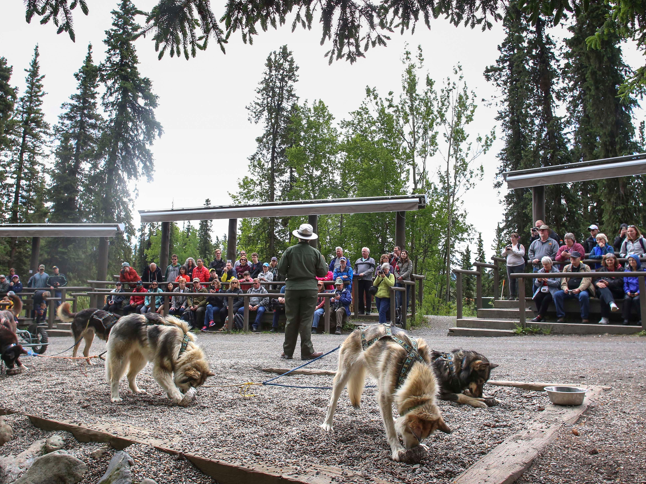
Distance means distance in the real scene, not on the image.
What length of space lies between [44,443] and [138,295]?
36.4 ft

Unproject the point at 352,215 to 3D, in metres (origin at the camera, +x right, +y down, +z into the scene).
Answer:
(1.77, -1.59, 28.59)

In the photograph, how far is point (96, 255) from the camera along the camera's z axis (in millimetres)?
33596

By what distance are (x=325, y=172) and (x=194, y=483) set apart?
29239 mm

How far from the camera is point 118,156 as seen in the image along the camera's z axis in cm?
3168

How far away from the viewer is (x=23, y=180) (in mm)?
36864

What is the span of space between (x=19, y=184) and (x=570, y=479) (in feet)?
139

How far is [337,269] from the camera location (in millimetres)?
13639

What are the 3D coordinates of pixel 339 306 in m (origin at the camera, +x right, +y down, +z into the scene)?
(0.44, 1.77, 13.05)

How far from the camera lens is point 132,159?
32.5 metres

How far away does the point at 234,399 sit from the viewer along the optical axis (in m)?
4.97

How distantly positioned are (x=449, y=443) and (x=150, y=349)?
3213 millimetres

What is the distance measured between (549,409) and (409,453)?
1.78 metres

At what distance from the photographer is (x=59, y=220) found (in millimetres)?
31636

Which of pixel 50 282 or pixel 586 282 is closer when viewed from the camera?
pixel 586 282

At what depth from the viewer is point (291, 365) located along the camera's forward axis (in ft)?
22.9

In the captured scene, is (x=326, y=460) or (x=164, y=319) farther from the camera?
(x=164, y=319)

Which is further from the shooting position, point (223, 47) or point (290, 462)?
point (223, 47)

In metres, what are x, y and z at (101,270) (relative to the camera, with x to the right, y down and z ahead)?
(-8.86, 1.14, 19.23)

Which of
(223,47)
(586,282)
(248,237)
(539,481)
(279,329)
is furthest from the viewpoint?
(248,237)

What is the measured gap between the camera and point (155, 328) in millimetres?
5089

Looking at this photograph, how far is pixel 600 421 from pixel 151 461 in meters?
3.42

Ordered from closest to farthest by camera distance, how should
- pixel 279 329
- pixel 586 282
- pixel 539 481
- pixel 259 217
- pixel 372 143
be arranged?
pixel 539 481 < pixel 586 282 < pixel 279 329 < pixel 259 217 < pixel 372 143
